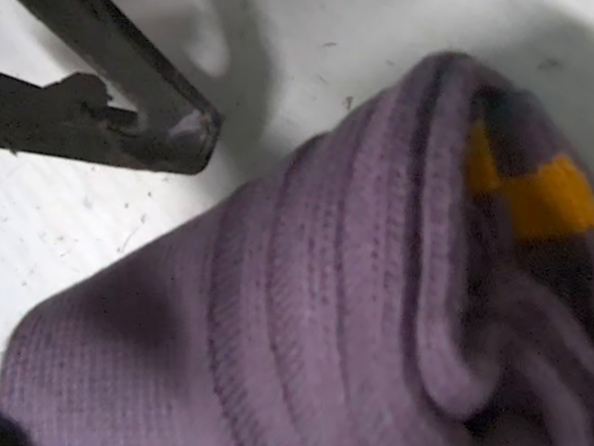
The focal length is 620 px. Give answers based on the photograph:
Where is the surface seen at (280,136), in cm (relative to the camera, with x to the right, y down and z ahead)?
(-0.2, -1.7, 12.9)

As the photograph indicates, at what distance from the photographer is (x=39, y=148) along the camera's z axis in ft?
0.436

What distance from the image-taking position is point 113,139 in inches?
5.02

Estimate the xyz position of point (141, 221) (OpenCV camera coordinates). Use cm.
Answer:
(-3.3, -0.1, 14.9)

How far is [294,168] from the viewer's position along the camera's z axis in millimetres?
84

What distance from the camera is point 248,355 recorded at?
0.082m

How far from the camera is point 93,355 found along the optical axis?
0.331 ft

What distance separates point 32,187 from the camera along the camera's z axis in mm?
169

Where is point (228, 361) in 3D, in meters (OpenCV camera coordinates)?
(-0.008, 0.016, 0.085)

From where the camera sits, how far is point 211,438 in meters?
0.088

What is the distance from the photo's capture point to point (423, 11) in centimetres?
11.1

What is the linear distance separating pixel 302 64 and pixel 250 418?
2.69 inches

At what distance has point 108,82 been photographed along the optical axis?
12.1cm
